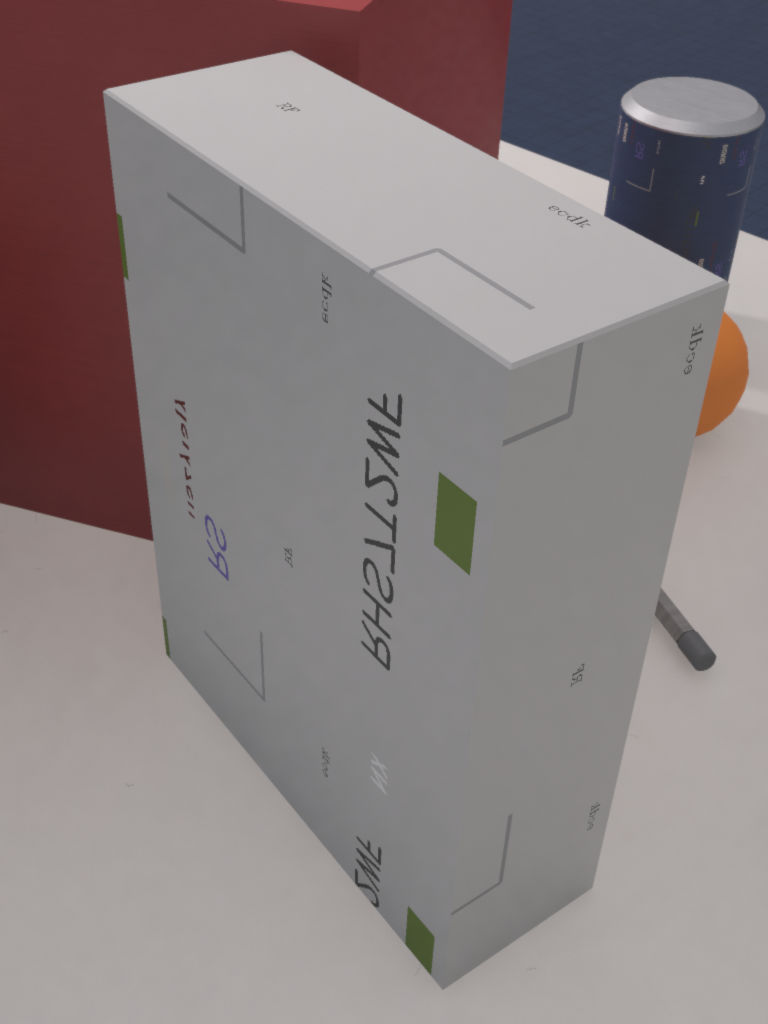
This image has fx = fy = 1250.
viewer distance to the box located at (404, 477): 10.6 inches
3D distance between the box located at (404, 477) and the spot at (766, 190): 87.5 inches
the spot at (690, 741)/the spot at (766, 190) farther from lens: the spot at (766, 190)
